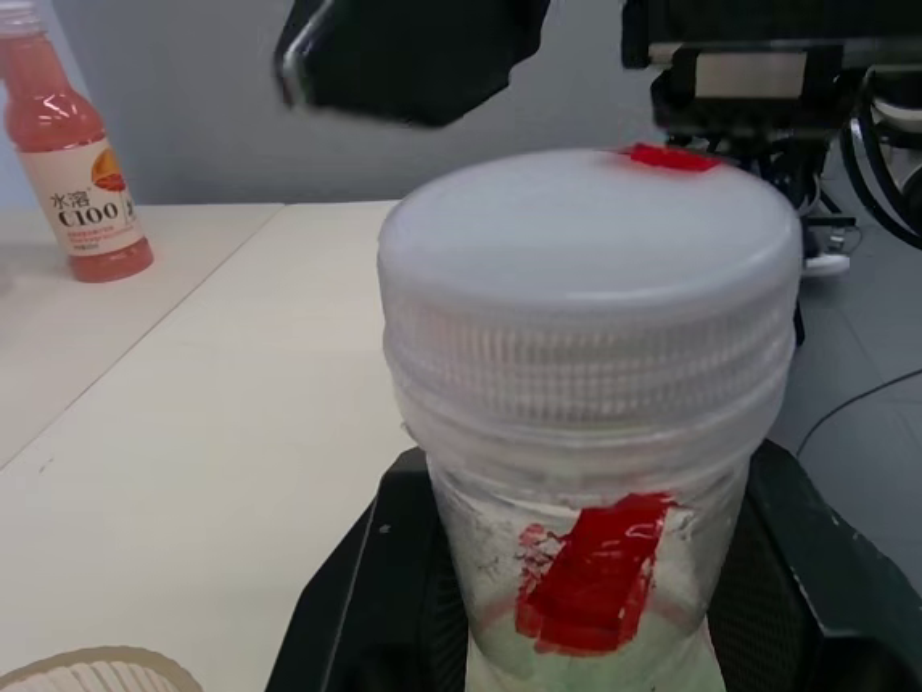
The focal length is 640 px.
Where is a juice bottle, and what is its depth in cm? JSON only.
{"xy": [55, 129], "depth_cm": 46.9}
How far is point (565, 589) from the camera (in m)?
0.06
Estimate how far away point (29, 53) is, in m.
0.45
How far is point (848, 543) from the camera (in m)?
0.06
